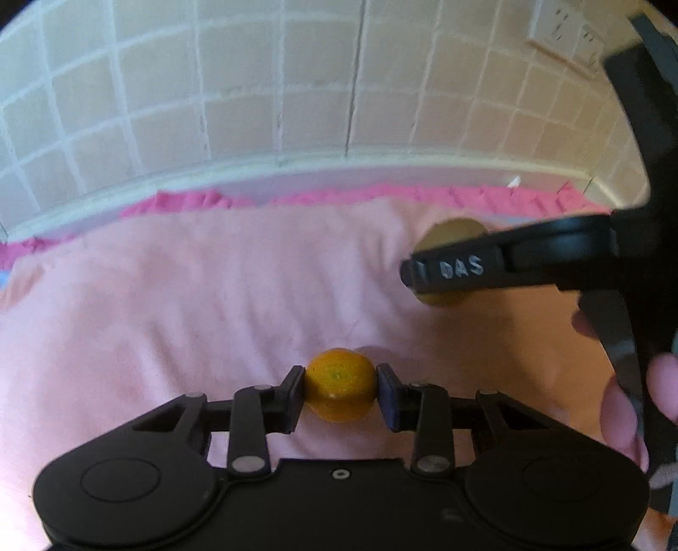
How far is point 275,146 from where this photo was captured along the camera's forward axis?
0.29 meters

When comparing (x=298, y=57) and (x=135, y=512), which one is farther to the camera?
(x=298, y=57)

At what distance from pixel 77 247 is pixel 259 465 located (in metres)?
0.28

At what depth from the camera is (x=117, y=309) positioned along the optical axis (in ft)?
0.61

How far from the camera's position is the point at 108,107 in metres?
0.19

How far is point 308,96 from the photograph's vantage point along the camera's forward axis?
257mm

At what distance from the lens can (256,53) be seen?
207 millimetres

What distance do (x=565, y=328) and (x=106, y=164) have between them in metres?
0.47

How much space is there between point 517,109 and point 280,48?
0.31m

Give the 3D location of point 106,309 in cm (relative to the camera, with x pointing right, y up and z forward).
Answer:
(-17.0, -0.9, 18.4)

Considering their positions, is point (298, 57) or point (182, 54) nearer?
point (182, 54)

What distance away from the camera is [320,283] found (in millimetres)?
237

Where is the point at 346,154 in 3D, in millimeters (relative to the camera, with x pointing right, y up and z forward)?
(8, 157, 325)

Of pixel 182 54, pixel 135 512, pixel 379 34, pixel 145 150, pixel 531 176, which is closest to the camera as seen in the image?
pixel 135 512

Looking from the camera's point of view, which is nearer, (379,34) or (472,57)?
(379,34)

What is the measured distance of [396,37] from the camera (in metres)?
0.22

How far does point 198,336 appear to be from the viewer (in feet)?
0.65

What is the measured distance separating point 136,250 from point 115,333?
0.259 feet

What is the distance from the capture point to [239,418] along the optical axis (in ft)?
0.26

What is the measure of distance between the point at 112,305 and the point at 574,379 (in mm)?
371

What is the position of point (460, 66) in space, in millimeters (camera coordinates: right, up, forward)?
(132, 249, 256)

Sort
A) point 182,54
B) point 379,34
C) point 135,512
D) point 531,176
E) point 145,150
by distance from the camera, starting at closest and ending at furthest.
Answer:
point 135,512
point 182,54
point 379,34
point 145,150
point 531,176

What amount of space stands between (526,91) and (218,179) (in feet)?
1.29
